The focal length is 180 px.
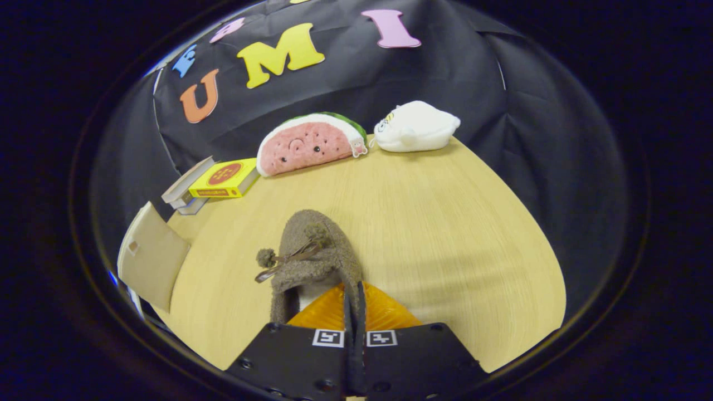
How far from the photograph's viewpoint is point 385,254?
196 mm

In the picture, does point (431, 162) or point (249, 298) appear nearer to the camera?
point (249, 298)

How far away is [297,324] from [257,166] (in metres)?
0.49

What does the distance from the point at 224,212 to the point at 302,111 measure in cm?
52.1

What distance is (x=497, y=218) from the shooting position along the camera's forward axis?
187 millimetres

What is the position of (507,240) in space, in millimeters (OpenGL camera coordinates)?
(175, -52, -156)

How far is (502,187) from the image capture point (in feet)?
0.73

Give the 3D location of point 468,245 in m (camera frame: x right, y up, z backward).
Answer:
(0.121, -0.055, -0.173)

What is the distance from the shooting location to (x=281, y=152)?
0.40 metres

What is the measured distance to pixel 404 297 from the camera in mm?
148

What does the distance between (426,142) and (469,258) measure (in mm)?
280

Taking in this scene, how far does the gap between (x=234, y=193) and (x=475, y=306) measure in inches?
22.58

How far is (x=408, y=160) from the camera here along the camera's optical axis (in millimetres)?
356

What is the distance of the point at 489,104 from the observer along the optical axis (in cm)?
46.7

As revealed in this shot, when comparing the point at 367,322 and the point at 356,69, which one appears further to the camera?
the point at 356,69

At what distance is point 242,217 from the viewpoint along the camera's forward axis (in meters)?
0.34

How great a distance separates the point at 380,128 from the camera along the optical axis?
386mm

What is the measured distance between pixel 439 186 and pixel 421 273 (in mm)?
166

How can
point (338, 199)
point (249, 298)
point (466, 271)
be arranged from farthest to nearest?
1. point (338, 199)
2. point (249, 298)
3. point (466, 271)

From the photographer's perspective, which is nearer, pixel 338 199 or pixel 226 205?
pixel 338 199

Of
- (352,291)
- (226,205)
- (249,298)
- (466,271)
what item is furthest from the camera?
(226,205)

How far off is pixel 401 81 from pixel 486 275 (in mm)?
720

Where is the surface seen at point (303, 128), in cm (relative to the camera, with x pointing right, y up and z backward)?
(-13.7, 20.2, -37.5)
